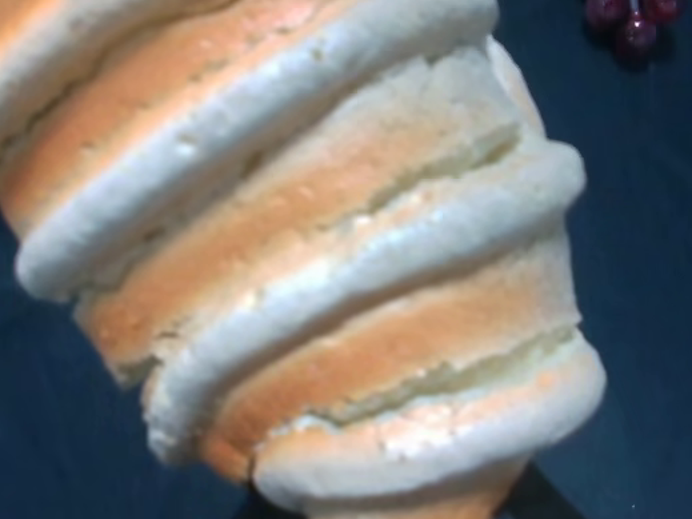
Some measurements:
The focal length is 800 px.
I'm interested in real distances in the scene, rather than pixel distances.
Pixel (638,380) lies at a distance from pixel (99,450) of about 0.24 m.
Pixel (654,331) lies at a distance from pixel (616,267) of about 0.03 m.
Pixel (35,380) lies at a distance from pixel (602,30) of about 0.30 m.
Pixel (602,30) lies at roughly 0.38 m from the camera.
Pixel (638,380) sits 0.37 m from the camera.
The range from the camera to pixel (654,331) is 0.37 m.
